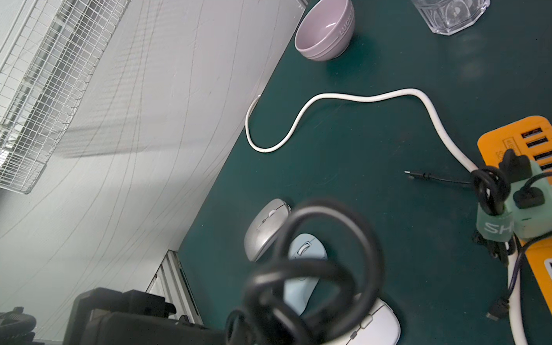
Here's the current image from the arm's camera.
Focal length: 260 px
Which object lies further away from the lens, the silver mouse located at [264, 229] or the point at [482, 136]?
A: the point at [482, 136]
B: the silver mouse located at [264, 229]

B

Not the pixel distance, the real one: how far is the point at [51, 48] from the mint adapter located at [534, 210]?
A: 26.4 inches
B: 12.7 inches

A

Taking depth into account, what's the distance between the point at [484, 223] and the silver mouse located at [264, 229]?
A: 2.2 inches
B: 6.8 inches
C: 12.0 inches
D: 3.8 inches

C

Tell me if the point at [153, 191] is beyond 30 inches from the camera.
A: Yes
B: No

B

Please compare the point at [518, 161] and the point at [415, 41] and say which is nearer to the camera.
A: the point at [518, 161]
B: the point at [415, 41]

A

Depth order question: does the point at [310, 152] come after the point at [484, 223] going away from the camera?
A: Yes
B: No

A

